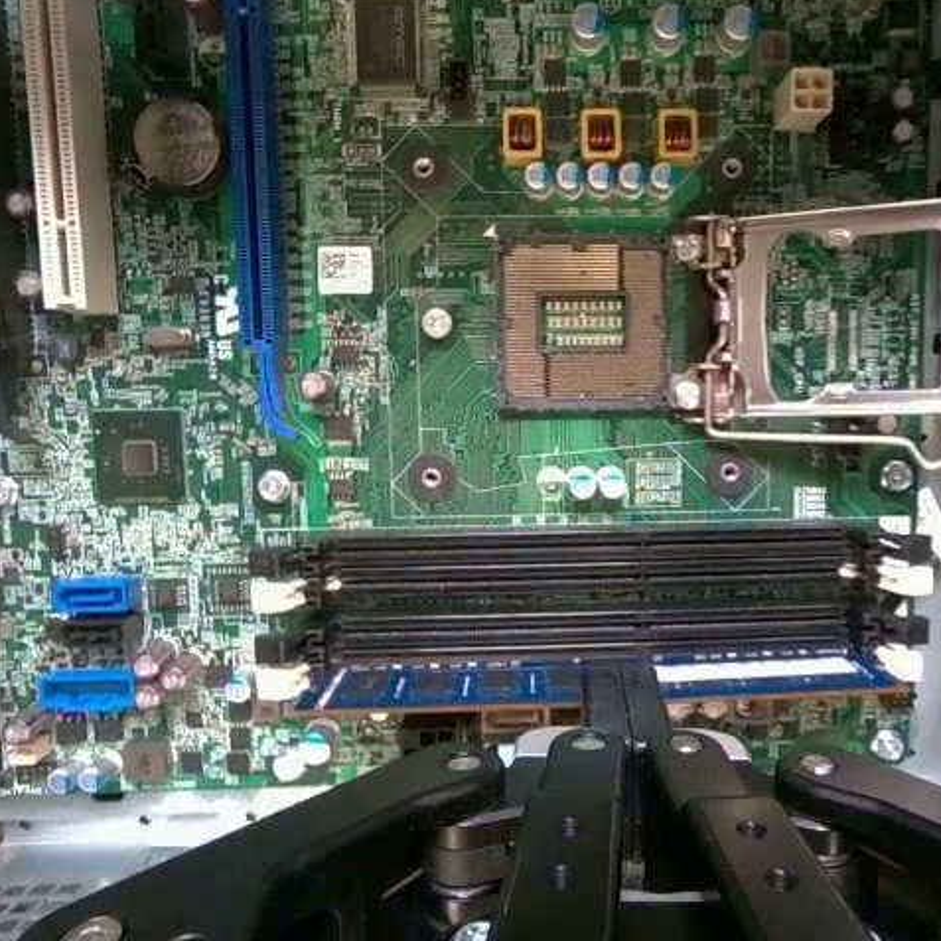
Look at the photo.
- Would you mind estimating how wide the CPU socket located at 582,320 is in cm?
- 4.0 cm, roughly.
- Determine the distance from the ram located at 506,685 to the CPU socket located at 582,320. Use cm.
- It's about 9.0 cm.
- What's the camera's distance to the white latches located at 281,681 in cm?
- Around 18.1 cm.
- Where along the depth axis is the ram located at 506,685, counting from the camera in cm?
- About 18.1 cm.
- What's the depth to the CPU socket located at 582,320 in cm?
- Depth: 19.2 cm.
